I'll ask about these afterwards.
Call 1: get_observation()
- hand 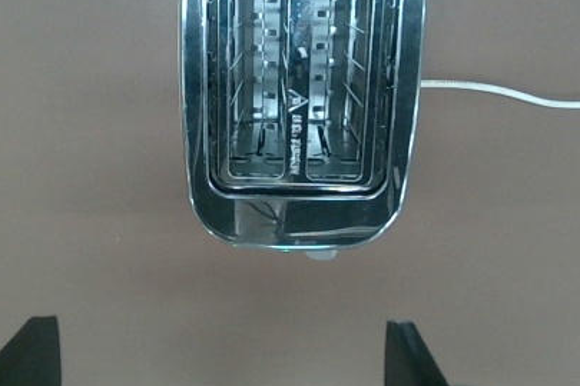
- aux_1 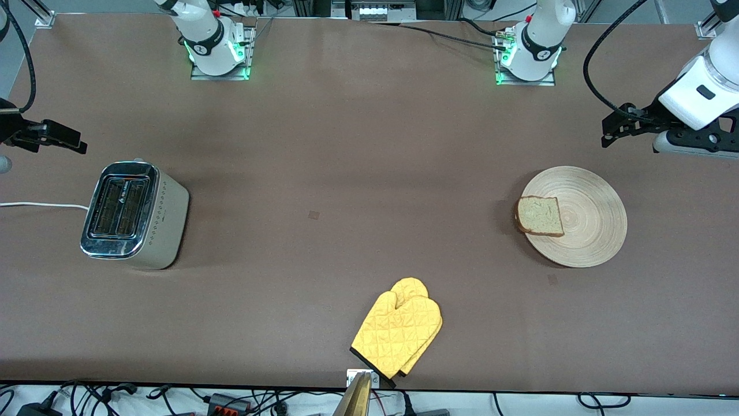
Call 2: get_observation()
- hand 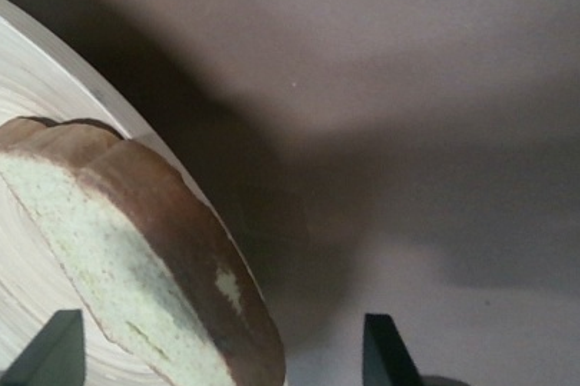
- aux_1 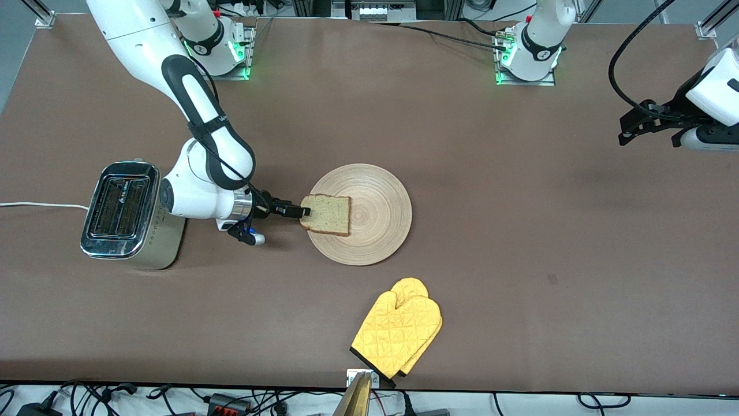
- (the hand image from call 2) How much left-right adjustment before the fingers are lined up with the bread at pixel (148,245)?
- Just about 0.020 m to the left.
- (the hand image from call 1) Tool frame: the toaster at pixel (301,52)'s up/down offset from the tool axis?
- That's 0.088 m up, gripper frame.
